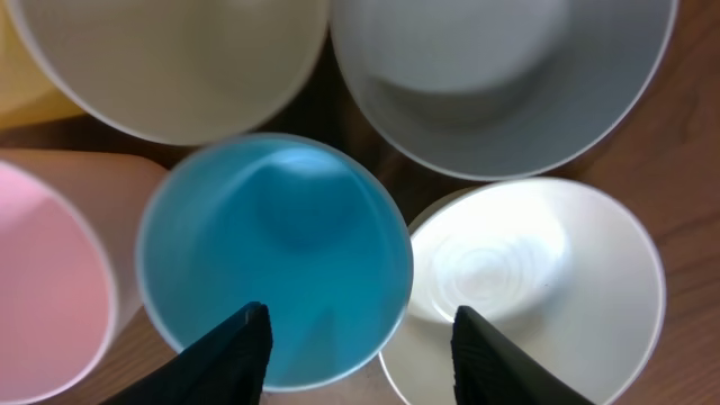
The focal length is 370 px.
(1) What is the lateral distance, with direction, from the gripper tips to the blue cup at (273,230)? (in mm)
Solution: Left: 41 mm
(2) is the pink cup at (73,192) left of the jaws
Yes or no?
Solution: Yes
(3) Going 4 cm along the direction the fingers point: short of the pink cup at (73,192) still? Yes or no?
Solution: No
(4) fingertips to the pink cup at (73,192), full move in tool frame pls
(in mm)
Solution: Left: 79 mm; up: 31 mm; forward: 20 mm
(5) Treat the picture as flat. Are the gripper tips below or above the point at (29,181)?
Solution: Below
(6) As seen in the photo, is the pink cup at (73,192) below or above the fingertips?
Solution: Above
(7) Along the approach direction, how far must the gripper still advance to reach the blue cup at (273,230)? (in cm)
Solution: Roughly 8.5 cm
